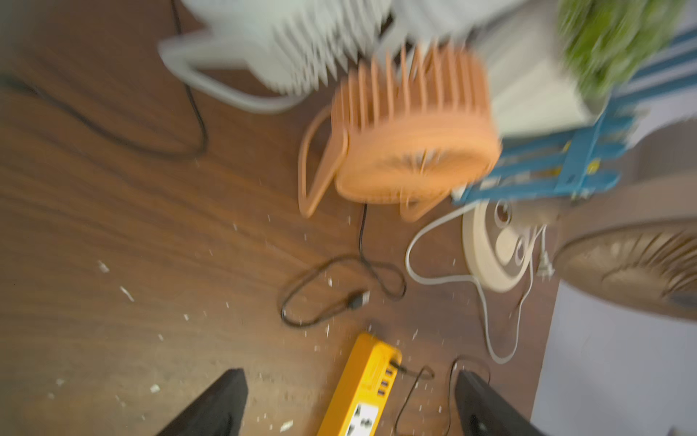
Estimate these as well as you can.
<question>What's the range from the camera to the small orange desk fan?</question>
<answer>In camera coordinates, the small orange desk fan has a depth of 148 mm.</answer>
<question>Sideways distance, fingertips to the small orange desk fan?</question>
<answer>Measured sideways from the fingers, the position of the small orange desk fan is 39 mm right.</answer>
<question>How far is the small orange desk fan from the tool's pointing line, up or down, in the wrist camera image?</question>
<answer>In gripper coordinates, the vertical delta from the gripper's pointing axis to the small orange desk fan is 67 mm up.</answer>
